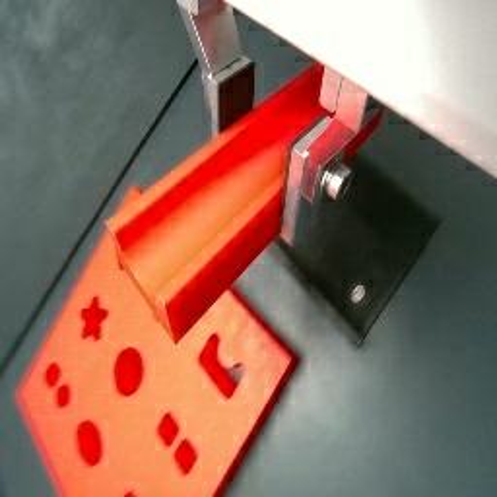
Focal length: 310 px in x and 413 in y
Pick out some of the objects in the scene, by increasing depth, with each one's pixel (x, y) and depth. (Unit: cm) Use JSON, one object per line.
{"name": "black metal plate", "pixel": [356, 249], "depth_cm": 29.4}
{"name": "red board with holes", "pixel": [113, 406], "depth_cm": 30.5}

